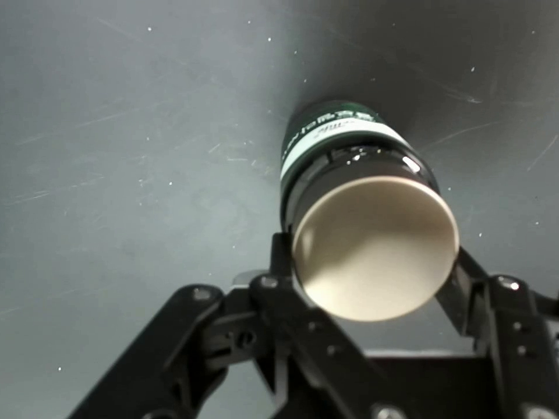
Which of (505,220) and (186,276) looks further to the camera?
(186,276)

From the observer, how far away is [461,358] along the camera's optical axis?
0.312 ft

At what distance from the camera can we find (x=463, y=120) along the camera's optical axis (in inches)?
9.52

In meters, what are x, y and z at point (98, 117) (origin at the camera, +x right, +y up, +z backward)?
(-0.107, 0.054, -0.255)

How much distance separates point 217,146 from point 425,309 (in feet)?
0.582

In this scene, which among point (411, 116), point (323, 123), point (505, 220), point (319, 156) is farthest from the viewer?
point (505, 220)

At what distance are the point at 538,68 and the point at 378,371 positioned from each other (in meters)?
0.221

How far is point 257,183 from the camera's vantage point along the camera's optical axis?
26.5cm

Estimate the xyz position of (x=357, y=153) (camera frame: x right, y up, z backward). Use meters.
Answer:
(0.029, 0.021, -0.161)

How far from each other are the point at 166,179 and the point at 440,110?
0.168 metres

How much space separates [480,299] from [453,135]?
145 millimetres

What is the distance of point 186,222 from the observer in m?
0.279

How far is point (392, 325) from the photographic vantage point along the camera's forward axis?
299 millimetres

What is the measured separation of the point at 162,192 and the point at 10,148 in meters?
0.095

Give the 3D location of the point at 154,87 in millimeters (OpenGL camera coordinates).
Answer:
(-72, 70, -246)

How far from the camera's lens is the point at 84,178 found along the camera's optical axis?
27.1cm

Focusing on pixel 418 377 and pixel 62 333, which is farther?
pixel 62 333

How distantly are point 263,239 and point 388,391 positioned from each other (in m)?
0.209

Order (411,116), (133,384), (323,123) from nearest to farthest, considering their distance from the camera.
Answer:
(133,384), (323,123), (411,116)

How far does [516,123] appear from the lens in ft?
0.789

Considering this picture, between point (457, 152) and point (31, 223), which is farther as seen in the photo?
point (31, 223)

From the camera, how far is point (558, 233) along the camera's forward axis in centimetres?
26.5

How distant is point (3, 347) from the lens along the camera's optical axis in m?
0.327
